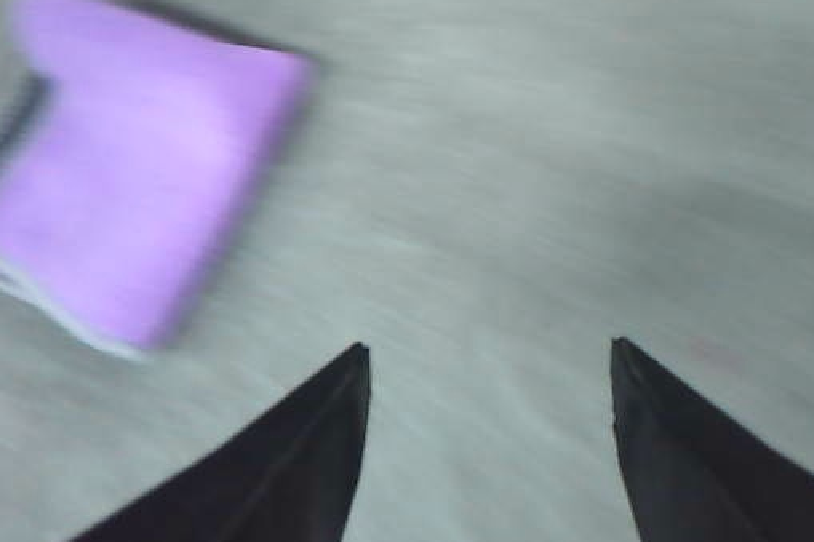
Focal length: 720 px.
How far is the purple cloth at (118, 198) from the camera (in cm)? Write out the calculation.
Real size ≈ 11.6 cm
Endpoints: (81, 334), (167, 25)
Apparent size = sqrt((167 - 81)^2 + (334 - 25)^2) = 321 px
Depth = focal length * real size / apparent size = 720 * 11.6 / 321 = 26.0 cm
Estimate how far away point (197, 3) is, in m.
0.32
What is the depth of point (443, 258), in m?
0.27
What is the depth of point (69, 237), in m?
0.29
